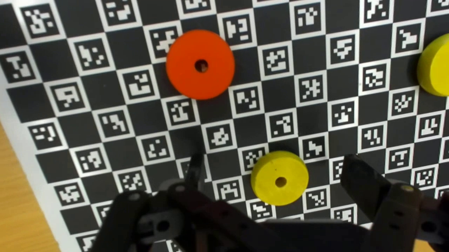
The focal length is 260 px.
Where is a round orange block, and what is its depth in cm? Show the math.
Pixel: (200, 65)
Opposite edges: (200, 29), (200, 99)
Size in the image = 99 − 29 = 70 px
Physical size ≈ 3.6 cm
Distance = focal length × physical size / size in the image = 260 × 3.6 / 70 = 13.4 cm
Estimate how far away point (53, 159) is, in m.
0.155
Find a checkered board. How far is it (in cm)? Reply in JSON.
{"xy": [324, 100], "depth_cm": 16.0}
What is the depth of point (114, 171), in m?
0.161
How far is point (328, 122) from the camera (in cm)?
16.5
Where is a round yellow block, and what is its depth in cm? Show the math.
Pixel: (279, 175)
Opposite edges: (252, 187), (306, 169)
Size in the image = √((306 − 252)² + (187 − 169)²) = 57 px
Physical size ≈ 3.6 cm
Distance = focal length × physical size / size in the image = 260 × 3.6 / 57 = 16.4 cm
